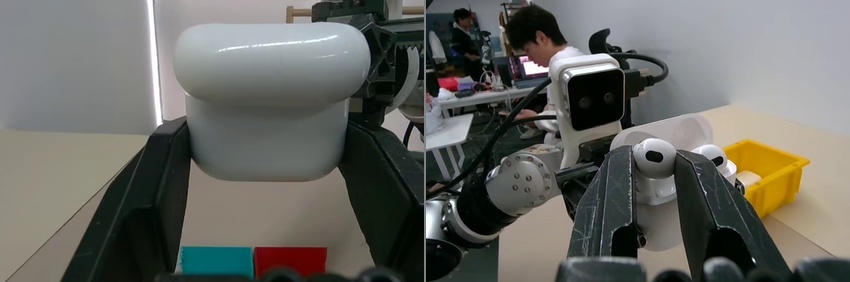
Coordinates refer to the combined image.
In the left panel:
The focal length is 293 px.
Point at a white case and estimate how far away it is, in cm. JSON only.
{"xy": [270, 101], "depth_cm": 7.7}
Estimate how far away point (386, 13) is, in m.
0.143
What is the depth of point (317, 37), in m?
0.071
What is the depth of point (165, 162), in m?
0.070
